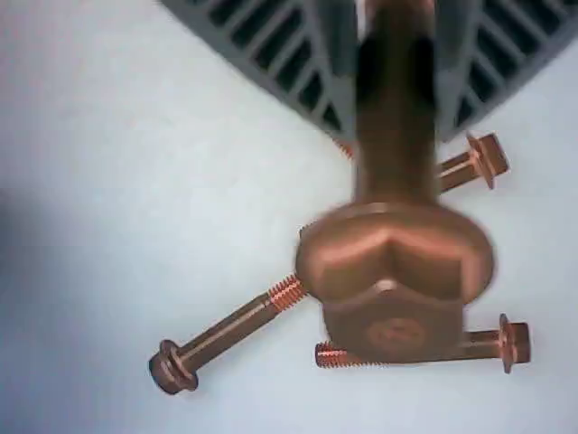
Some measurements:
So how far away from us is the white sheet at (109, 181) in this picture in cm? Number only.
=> 32.6
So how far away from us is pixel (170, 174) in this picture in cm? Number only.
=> 32.5
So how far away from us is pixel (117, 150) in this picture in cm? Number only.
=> 33.0
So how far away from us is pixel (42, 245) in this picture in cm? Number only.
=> 32.1
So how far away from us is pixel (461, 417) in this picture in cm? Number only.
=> 27.9
